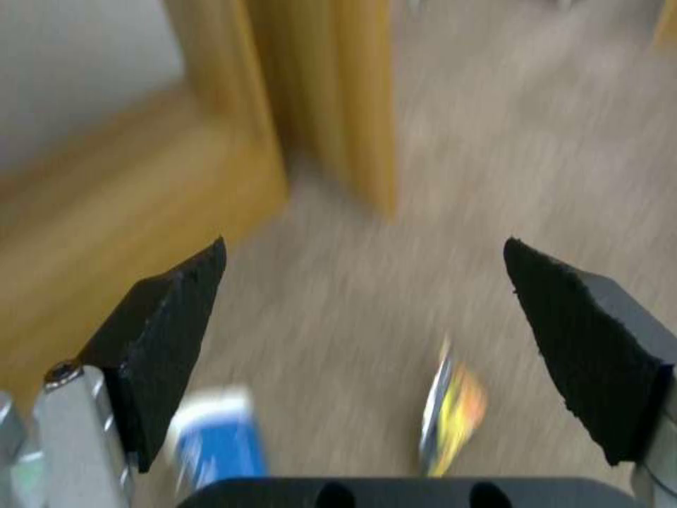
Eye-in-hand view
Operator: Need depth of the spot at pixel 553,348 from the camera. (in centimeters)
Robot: 9.7 cm
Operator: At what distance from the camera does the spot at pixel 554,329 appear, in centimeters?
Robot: 9.6 cm
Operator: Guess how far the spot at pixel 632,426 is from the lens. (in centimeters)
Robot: 7.3 cm
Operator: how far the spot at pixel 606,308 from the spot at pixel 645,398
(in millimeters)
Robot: 17 mm
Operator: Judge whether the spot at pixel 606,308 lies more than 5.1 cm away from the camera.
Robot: yep
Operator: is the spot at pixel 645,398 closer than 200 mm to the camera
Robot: yep
